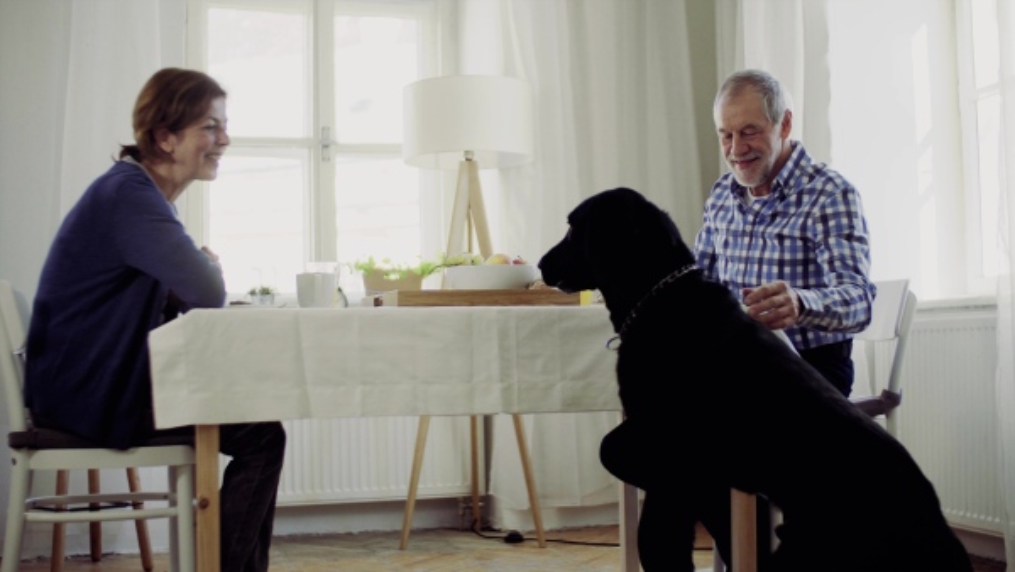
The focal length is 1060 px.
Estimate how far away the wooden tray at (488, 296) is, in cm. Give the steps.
Edges: (372, 299), (579, 296)
Physical size ≈ 39.0 cm
Apparent size = √((579 − 372)² + (299 − 296)²) = 207 px
Depth = focal length × physical size / apparent size = 1060 × 39.0 / 207 = 199.7 cm
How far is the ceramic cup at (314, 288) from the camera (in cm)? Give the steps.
Edges: (296, 290), (336, 290)
Physical size ≈ 7.8 cm
Apparent size = 336 − 296 = 40 px
Depth = focal length × physical size / apparent size = 1060 × 7.8 / 40 = 206.7 cm
